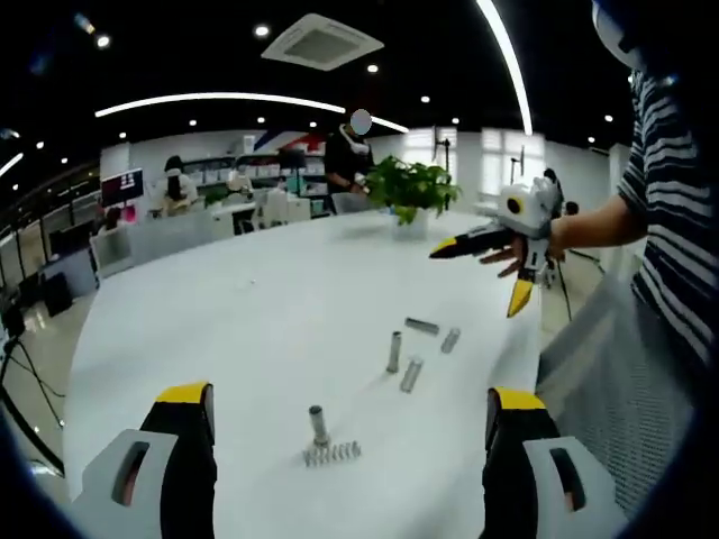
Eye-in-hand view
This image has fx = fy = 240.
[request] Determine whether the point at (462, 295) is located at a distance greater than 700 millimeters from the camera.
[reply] No.
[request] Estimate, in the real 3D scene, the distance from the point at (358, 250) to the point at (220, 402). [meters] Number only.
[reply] 0.616
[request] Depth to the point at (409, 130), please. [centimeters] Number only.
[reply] 462.0
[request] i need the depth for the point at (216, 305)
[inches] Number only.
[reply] 16.9
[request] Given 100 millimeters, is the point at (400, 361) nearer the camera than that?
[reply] No.
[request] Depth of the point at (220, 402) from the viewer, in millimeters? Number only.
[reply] 221
